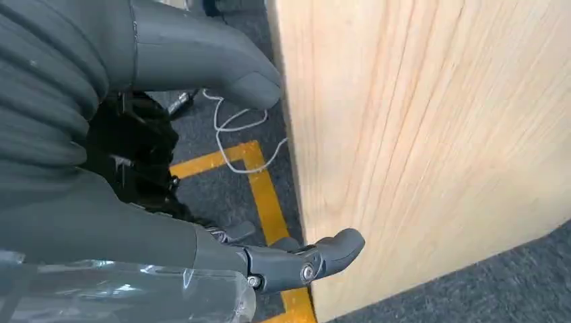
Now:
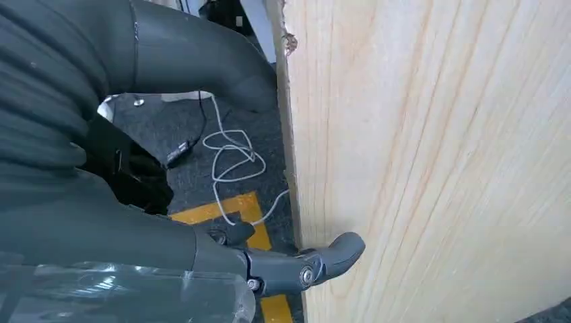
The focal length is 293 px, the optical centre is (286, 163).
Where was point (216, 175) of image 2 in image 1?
[218, 125]
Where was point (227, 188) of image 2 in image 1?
[229, 137]
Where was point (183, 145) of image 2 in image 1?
[183, 95]
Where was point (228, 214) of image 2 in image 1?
[232, 162]
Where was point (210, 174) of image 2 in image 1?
[212, 124]
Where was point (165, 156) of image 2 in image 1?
[166, 108]
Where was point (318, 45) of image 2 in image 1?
out of view
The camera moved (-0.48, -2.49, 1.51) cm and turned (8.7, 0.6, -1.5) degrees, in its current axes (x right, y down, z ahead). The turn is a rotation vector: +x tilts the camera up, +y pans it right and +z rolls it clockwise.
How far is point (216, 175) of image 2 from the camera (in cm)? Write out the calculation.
Match in image 1: (218, 125)
Lens distortion: small
Without the rotation = (218, 125) rotated by (-8.7, -0.6, 1.5) degrees = (216, 168)
Parallax in y = 168 − 175 = -7 px, too small to triangulate
Estimated depth ≈ 96.4 cm
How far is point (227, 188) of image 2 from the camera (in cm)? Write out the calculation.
Match in image 1: (229, 137)
Lens distortion: small
Without the rotation = (229, 137) rotated by (-8.7, -0.6, 1.5) degrees = (226, 180)
Parallax in y = 180 − 188 = -8 px, too small to triangulate
Estimated depth ≈ 92.6 cm
